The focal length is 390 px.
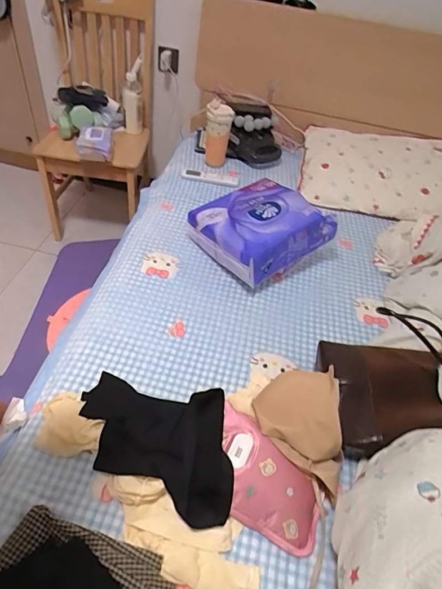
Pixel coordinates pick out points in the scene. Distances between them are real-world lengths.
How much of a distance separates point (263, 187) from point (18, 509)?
0.908 metres

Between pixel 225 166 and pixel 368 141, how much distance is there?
495mm

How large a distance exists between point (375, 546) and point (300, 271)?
703 mm

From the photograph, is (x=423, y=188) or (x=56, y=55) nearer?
(x=423, y=188)

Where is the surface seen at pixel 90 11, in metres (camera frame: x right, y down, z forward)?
(-0.468, -1.011, 1.406)

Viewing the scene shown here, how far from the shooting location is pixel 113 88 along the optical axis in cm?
152.4

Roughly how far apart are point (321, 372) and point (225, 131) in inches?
33.64

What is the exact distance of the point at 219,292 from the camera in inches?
38.32

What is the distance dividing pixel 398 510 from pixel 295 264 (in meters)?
0.691

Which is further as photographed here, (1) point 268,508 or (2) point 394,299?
(2) point 394,299

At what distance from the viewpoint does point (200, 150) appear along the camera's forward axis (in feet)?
4.500

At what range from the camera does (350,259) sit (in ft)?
3.684

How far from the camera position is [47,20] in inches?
55.21

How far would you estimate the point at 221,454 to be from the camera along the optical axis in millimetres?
624

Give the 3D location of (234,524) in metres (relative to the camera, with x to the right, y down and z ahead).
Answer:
(0.022, 0.370, 0.608)

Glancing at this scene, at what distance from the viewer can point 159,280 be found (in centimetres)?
96.7

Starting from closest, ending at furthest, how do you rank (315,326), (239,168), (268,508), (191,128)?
(268,508) → (315,326) → (239,168) → (191,128)

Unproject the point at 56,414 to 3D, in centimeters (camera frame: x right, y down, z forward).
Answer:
(-29.3, 21.3, 67.1)

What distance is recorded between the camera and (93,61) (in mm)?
1500

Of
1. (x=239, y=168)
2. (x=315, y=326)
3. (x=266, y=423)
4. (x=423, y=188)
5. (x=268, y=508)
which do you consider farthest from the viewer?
(x=239, y=168)

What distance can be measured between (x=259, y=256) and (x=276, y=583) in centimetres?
62.4

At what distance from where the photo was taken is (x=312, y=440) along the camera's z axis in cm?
65.3

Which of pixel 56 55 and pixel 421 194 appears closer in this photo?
pixel 421 194
